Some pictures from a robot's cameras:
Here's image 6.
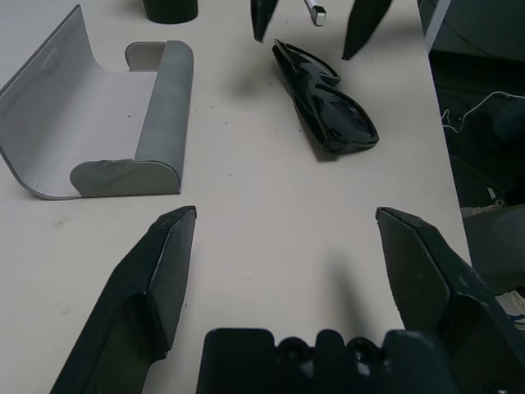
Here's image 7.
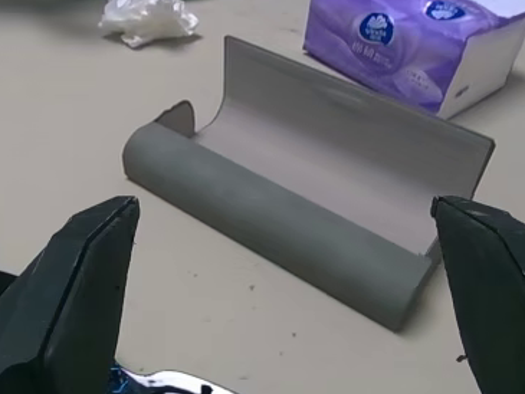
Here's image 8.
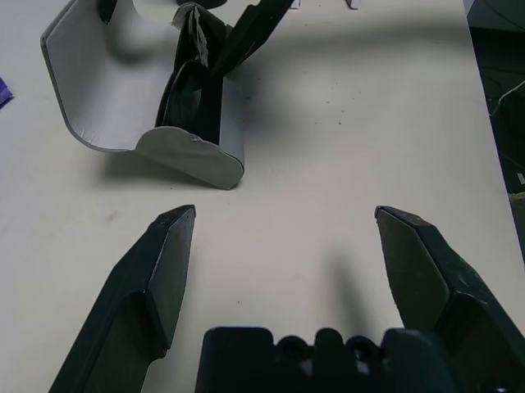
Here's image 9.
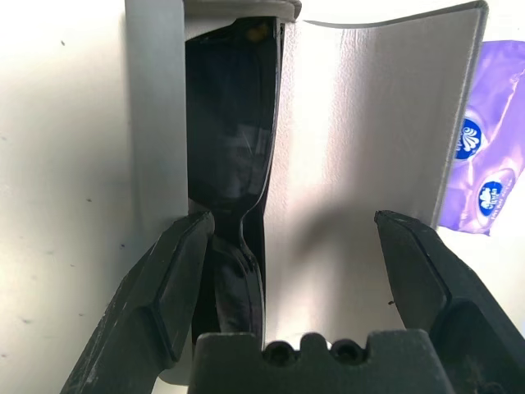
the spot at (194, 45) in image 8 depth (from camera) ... 0.209m
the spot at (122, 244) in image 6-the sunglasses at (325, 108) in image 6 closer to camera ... the spot at (122, 244) in image 6
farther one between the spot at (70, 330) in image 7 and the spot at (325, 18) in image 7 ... the spot at (325, 18) in image 7
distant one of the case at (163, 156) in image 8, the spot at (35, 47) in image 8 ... the spot at (35, 47) in image 8
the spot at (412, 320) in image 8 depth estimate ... 0.093m
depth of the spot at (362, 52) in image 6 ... 0.324m
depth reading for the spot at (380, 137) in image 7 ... 0.290m
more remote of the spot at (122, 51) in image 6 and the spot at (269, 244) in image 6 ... the spot at (122, 51) in image 6
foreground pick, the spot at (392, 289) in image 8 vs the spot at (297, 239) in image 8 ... the spot at (392, 289) in image 8
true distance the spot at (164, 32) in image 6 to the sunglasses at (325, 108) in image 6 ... 0.228m
